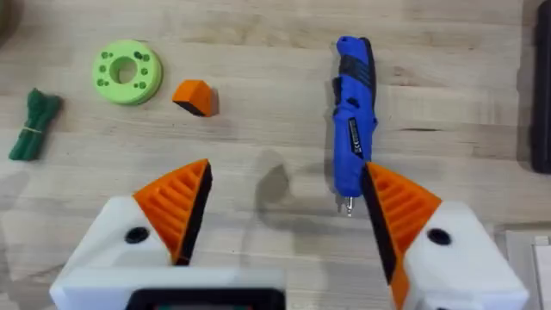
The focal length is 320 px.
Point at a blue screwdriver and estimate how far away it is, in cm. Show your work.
Position in the image: (355, 84)
Endpoints: (354, 37), (355, 196)
Size in the image = √((355 - 354)² + (196 - 37)²) = 159 px
Physical size ≈ 19.9 cm
Depth = focal length × physical size / size in the image = 320 × 19.9 / 159 = 40.1 cm
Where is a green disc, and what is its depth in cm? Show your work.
Position in the image: (126, 52)
Endpoints: (93, 72), (161, 72)
Size in the image = 161 - 93 = 68 px
Physical size ≈ 9.0 cm
Depth = focal length × physical size / size in the image = 320 × 9.0 / 68 = 42.4 cm
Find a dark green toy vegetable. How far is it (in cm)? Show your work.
Position in the image: (43, 104)
Endpoints: (25, 159), (46, 95)
Size in the image = √((46 - 25)² + (159 - 95)²) = 67 px
Physical size ≈ 8.9 cm
Depth = focal length × physical size / size in the image = 320 × 8.9 / 67 = 42.5 cm
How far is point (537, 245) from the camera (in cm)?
34.9
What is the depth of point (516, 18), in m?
0.427
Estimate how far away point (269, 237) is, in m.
0.413
